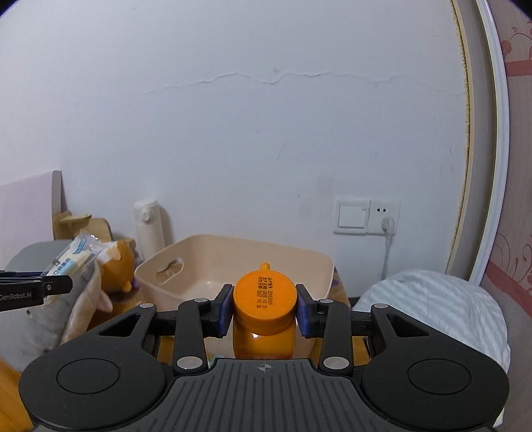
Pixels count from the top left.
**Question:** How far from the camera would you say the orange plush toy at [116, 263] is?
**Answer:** ~18.5 in

